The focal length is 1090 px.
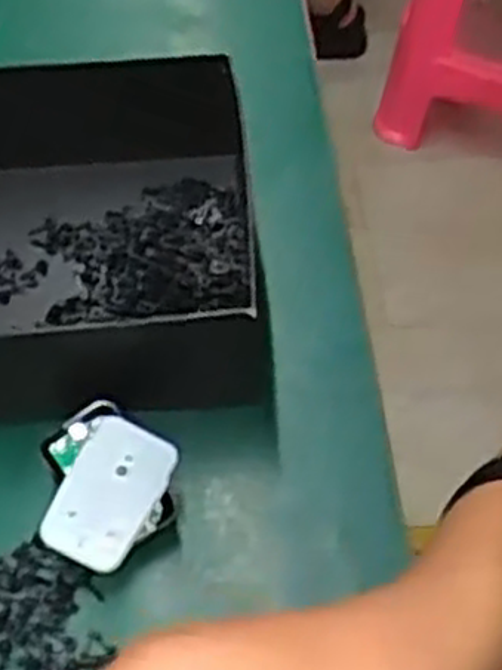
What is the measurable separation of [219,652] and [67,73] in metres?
0.413

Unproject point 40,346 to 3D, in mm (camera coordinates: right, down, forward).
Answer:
(-100, 5, 532)

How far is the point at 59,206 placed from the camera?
664 millimetres

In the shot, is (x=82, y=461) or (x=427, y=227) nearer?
(x=82, y=461)

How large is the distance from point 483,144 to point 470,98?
0.147 metres

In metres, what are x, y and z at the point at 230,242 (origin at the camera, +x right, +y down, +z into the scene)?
(-0.012, -0.054, 0.639)

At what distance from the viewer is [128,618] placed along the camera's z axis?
527 millimetres

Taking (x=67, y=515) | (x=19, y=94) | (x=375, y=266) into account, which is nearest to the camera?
(x=67, y=515)

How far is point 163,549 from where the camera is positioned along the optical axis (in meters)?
0.548

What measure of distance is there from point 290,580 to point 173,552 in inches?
2.36

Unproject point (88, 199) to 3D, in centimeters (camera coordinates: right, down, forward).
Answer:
(-9.8, -8.2, 66.7)

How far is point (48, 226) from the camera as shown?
65.6 cm

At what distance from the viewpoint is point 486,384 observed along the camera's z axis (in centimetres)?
146.3

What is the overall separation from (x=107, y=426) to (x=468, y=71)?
1148 millimetres

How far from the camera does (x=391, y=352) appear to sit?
1484mm

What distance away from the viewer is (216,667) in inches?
10.99

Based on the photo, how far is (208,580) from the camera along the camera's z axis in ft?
1.770

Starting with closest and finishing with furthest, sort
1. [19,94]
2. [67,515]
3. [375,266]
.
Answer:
[67,515] → [19,94] → [375,266]

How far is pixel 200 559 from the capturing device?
0.545m

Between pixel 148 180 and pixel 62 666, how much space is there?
0.297 meters

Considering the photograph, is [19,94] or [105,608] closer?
[105,608]

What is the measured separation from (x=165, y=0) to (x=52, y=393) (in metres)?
0.343
